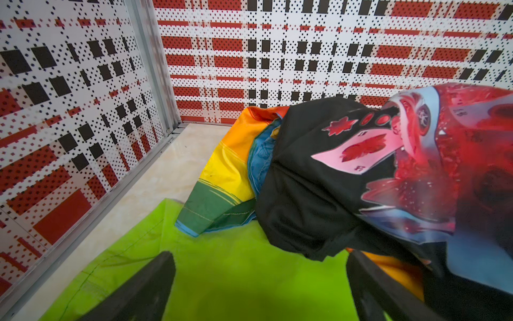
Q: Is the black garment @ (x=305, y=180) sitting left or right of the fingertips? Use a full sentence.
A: Compared with the jaws, the black garment @ (x=305, y=180) is off to the right.
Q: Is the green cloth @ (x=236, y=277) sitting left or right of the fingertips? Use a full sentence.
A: Compared with the jaws, the green cloth @ (x=236, y=277) is off to the left.
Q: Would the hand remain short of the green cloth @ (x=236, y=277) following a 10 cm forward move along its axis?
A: No
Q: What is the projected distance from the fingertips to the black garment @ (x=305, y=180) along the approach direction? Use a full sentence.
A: Moving straight along its axis, the tool tip reaches the level of the black garment @ (x=305, y=180) after 0.070 m.
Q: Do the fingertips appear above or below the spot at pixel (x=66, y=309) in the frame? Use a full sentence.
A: In the frame, the fingertips are above the spot at pixel (x=66, y=309).
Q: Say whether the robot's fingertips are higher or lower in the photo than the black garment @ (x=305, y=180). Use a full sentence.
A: The robot's fingertips are lower in the photo.
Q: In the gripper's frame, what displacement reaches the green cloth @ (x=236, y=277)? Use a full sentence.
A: Measured from the fingertips in the gripper's own frame, the green cloth @ (x=236, y=277) lies 0.021 m left, 0.083 m down and 0.044 m forward.
